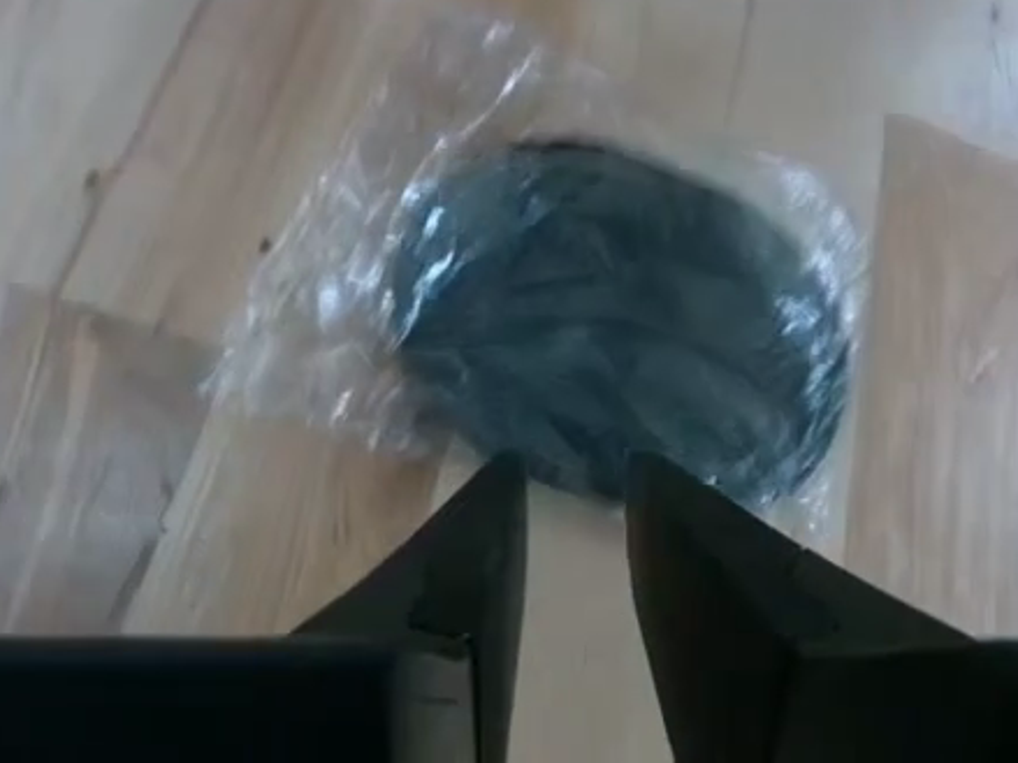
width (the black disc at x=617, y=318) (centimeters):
10.2
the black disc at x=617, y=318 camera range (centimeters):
15.2
